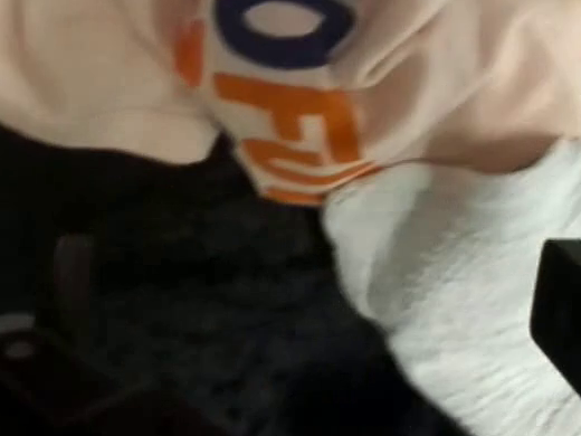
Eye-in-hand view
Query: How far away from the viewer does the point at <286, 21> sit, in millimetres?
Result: About 230 mm from the camera.
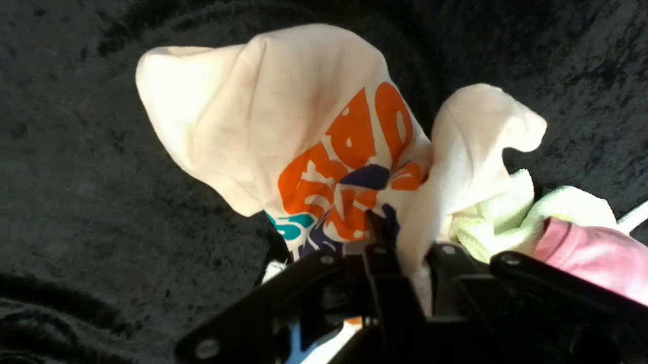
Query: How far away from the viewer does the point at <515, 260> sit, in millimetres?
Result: About 120 mm from the camera.
